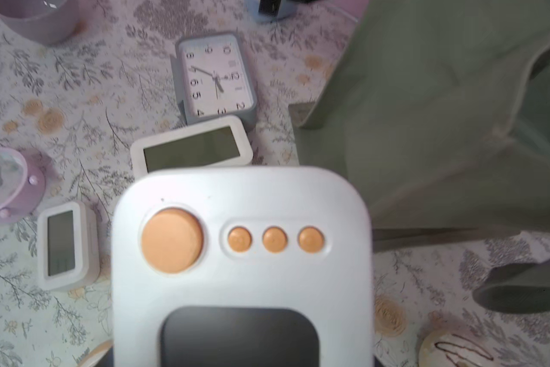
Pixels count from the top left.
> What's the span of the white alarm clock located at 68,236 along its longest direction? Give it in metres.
0.09 metres.
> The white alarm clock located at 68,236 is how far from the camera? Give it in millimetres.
320 millimetres.
